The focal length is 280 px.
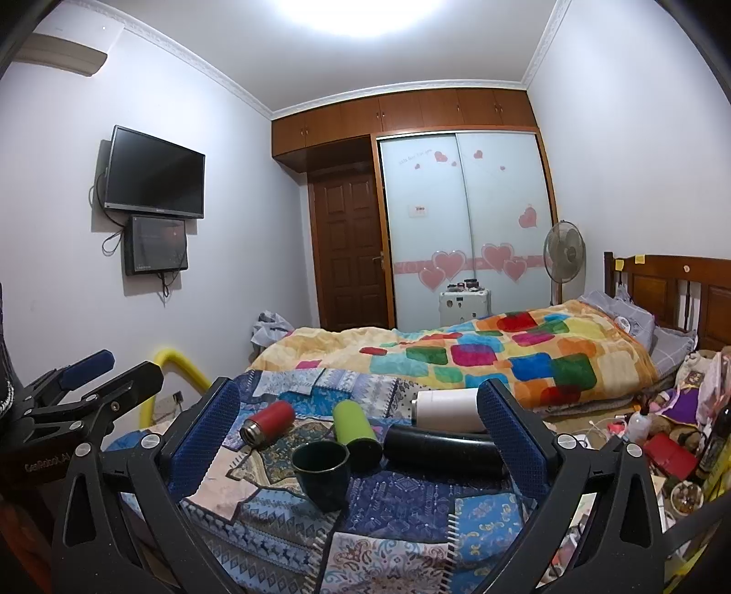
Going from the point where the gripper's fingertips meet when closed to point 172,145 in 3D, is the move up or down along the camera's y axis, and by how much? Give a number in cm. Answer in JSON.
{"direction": "up", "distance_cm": 94.3}

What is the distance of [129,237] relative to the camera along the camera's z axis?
100.3 centimetres

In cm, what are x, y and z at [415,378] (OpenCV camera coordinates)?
(16.7, 21.9, 79.1)

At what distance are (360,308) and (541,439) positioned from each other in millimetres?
3048

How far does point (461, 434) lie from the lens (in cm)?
36.4

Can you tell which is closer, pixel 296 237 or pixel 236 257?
pixel 236 257

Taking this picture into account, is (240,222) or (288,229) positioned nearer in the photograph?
(240,222)

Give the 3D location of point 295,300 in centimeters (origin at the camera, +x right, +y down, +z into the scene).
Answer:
(-64.3, -2.3, 288.2)

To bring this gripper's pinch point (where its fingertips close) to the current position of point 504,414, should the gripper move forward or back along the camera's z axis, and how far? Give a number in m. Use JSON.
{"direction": "back", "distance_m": 0.037}

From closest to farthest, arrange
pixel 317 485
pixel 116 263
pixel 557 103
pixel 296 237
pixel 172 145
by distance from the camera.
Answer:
1. pixel 317 485
2. pixel 116 263
3. pixel 172 145
4. pixel 557 103
5. pixel 296 237

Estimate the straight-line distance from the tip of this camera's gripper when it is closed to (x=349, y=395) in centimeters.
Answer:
67.1

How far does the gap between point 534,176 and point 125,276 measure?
9.762ft

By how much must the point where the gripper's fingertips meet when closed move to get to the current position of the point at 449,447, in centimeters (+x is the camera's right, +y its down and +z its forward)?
(12.9, 16.8, 21.9)

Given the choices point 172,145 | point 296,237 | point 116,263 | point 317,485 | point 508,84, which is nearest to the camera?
point 317,485

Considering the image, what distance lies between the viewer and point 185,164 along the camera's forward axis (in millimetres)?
1309

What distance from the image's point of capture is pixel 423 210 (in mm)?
2258

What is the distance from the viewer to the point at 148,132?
1.042 m

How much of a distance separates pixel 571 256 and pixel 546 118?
1.256m

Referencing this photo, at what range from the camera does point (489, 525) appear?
234 mm

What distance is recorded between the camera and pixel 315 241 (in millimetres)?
3156

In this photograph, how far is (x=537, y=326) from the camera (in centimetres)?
103.5

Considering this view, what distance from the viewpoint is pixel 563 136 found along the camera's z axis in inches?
56.57

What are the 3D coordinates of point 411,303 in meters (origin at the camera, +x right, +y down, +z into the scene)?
(0.460, 0.000, 2.394)

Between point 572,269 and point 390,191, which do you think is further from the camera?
point 390,191

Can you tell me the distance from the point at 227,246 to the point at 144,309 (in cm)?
85.5

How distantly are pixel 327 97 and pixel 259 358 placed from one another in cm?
252.2

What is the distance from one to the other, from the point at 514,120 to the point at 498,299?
1663 millimetres
